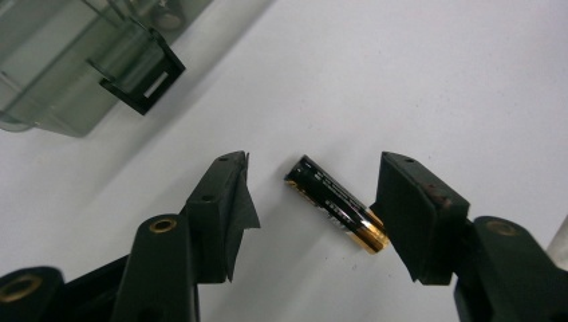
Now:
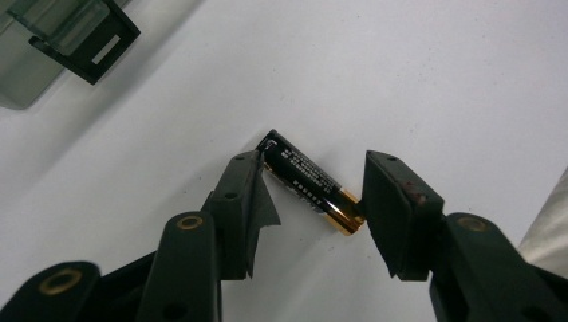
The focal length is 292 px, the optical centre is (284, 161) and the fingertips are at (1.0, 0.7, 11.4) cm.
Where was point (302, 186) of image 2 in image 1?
[333, 206]
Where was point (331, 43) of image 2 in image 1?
[355, 77]
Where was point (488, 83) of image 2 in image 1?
[502, 113]
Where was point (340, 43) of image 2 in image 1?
[364, 76]
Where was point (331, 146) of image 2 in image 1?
[357, 169]
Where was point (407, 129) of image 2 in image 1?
[426, 156]
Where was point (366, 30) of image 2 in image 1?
[387, 64]
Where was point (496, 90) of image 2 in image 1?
[510, 119]
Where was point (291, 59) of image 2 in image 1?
[319, 91]
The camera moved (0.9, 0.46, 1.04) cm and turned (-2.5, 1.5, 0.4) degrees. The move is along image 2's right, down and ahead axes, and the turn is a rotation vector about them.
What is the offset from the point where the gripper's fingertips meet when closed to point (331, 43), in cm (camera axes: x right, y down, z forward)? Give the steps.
Same point in image 1: (355, 77)
Lens distortion: small
Corrected for the turn = (355, 77) rotated by (2.5, -1.5, -0.4) degrees = (347, 63)
Shift in y = 63 − 43 = 20 px
Pixels from centre = 63 − 161 = -98 px
Depth = (focal length × move down − pixels from centre × move ahead) ÷ shift = (292 × 0.46 − (-98) × 1.04) ÷ 20 = (134.32 − (-101.92)) ÷ 20 = 236.24 ÷ 20 = 11.8 cm
Right of the camera = (x − centre x) × depth ÷ focal length = (331 − 284) × 11.8 ÷ 292 = 1.9 cm
Down from the camera = (y − centre y) × depth ÷ focal length = (43 − 161) × 11.8 ÷ 292 = -4.8 cm
Offset = (right, down, depth) − fingertips = (1.9, -4.8, 11.8) − (1.0, 0.7, 11.4) = (0.9, -5.5, 0.4) cm
Between the fingers? no
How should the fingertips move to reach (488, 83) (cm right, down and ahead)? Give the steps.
Same point in image 1: (502, 113)
Lens distortion: small
Corrected for the turn = (502, 113) rotated by (2.5, -1.5, -0.4) degrees = (492, 99)
Shift in y = 99 − 83 = 16 px
Pixels from centre = 99 − 161 = -62 px
Depth = (focal length × move down − pixels from centre × move ahead) ÷ shift = (292 × 0.46 − (-62) × 1.04) ÷ 16 = (134.32 − (-64.48)) ÷ 16 = 198.8 ÷ 16 = 12.4 cm
Right of the camera = (x − centre x) × depth ÷ focal length = (488 − 284) × 12.4 ÷ 292 = 8.7 cm
Down from the camera = (y − centre y) × depth ÷ focal length = (83 − 161) × 12.4 ÷ 292 = -3.3 cm
Offset = (right, down, depth) − fingertips = (8.7, -3.3, 12.4) − (1.0, 0.7, 11.4) = (7.7, -4.0, 1.0) cm
Between the fingers? no
